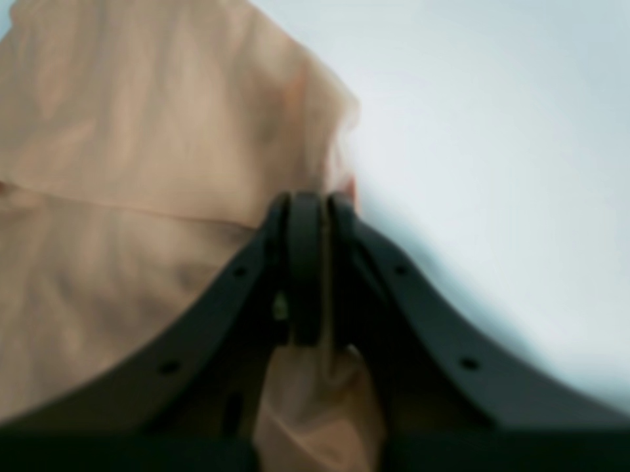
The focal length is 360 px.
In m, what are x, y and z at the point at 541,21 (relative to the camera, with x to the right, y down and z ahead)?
(0.068, -0.065, 0.107)

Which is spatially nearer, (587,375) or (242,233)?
(587,375)

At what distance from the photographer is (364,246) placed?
0.293ft

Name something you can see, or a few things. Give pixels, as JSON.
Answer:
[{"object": "T-shirt", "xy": [98, 164]}]

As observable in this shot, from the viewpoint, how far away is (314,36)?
5.21 inches

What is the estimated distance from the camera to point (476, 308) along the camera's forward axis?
102 mm

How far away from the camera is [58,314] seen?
0.14m

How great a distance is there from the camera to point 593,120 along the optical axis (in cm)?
9.9

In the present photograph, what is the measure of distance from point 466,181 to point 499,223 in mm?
16

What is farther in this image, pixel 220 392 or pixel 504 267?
pixel 504 267

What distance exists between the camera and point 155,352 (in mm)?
61

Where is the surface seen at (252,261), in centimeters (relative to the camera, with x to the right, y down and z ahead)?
(-1.5, 0.6, 8.6)

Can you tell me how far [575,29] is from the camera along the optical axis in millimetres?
103

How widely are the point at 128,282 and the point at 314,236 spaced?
0.270 feet

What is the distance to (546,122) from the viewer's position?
10.2cm

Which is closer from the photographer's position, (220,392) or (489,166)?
(220,392)

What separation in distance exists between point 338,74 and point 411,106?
0.095 ft
